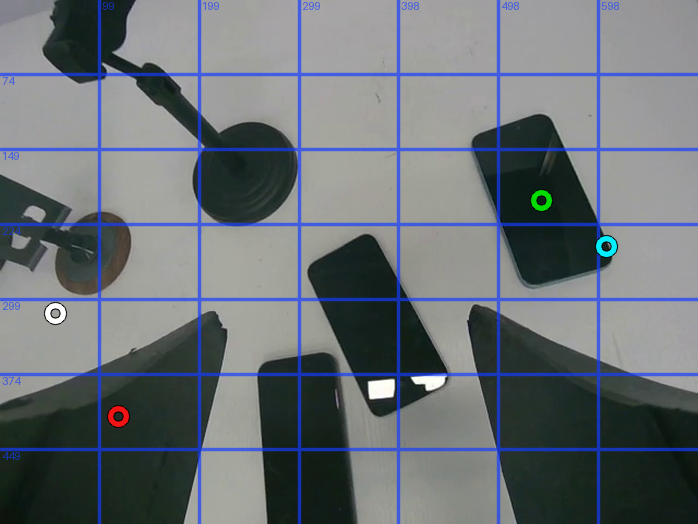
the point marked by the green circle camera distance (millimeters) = 343
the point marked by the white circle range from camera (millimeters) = 450
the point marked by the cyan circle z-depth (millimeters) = 321
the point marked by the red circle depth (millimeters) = 82
